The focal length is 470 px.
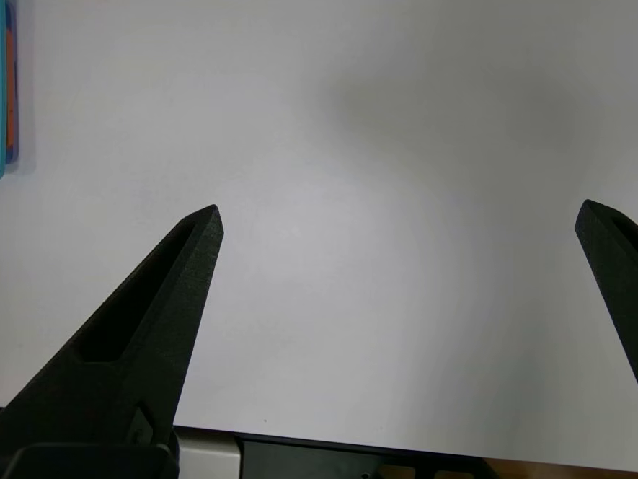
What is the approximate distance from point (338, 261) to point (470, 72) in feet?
0.424

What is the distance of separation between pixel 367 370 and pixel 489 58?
7.76 inches

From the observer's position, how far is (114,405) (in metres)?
0.074

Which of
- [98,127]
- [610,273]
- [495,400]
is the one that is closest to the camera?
[610,273]

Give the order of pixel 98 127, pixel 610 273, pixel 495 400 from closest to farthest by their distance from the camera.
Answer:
pixel 610 273 → pixel 98 127 → pixel 495 400

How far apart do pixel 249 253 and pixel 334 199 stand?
2.38 inches

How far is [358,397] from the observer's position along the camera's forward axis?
30.1 cm

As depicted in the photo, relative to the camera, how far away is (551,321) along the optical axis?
0.277 meters

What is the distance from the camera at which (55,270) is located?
296 millimetres

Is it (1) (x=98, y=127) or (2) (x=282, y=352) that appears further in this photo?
(2) (x=282, y=352)

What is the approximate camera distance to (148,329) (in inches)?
3.42

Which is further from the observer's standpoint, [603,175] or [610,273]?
[603,175]

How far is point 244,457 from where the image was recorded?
1.324 ft

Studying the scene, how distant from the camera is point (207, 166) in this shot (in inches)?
10.74

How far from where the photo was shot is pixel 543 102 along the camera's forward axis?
0.813 ft

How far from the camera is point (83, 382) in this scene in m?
0.077

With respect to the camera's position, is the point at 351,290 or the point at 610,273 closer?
the point at 610,273

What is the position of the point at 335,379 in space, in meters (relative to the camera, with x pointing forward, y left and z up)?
(0.299, -0.011, -0.089)

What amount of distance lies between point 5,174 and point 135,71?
0.098 m

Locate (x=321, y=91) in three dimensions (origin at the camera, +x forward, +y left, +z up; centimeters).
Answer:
(25.8, -0.2, 8.1)

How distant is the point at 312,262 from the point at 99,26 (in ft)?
0.562

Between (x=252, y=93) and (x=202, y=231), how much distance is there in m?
0.165

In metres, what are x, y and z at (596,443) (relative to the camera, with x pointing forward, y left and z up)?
(0.295, -0.185, -0.136)
